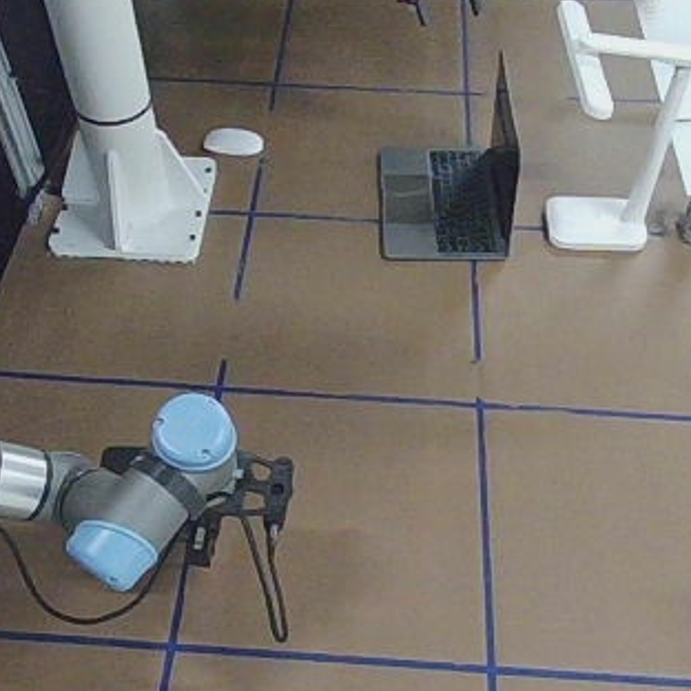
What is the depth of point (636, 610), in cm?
105.4
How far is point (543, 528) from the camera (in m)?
1.118
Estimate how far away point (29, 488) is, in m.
0.803
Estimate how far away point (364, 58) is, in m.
1.771
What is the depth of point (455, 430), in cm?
121.3
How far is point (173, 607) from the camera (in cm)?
105.3
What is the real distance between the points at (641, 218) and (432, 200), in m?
0.364
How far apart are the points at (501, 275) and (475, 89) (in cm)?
53.6
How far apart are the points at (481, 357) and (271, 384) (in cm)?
33.4
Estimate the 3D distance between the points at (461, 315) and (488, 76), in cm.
68.3
